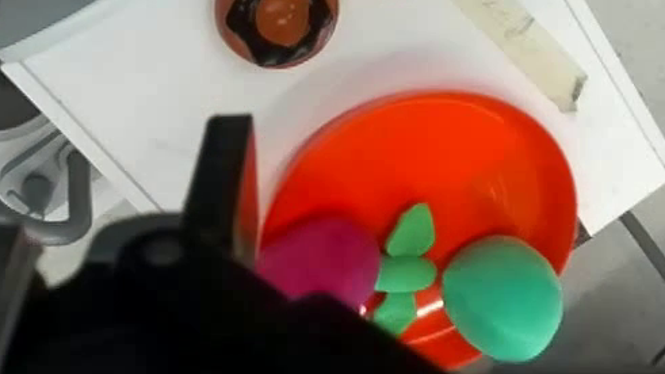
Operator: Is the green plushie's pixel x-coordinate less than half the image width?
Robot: no
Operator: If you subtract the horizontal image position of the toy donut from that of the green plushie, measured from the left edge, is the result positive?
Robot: yes
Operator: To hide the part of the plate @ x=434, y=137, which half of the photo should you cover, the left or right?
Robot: right
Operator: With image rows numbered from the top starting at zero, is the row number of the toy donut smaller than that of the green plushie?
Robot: yes
